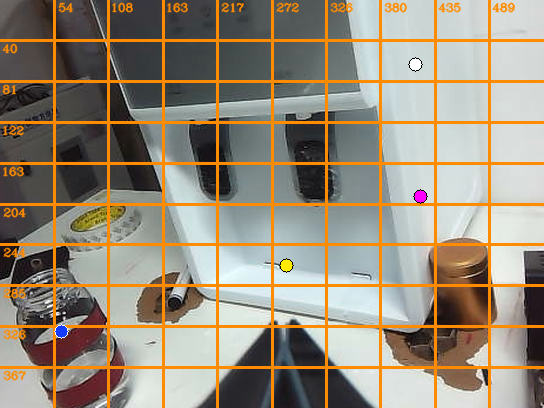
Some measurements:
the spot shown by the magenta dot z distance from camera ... 44 cm
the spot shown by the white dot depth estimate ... 41 cm
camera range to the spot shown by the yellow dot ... 57 cm
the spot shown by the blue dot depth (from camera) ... 41 cm
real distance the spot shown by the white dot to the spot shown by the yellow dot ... 25 cm
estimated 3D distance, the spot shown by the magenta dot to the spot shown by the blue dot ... 30 cm
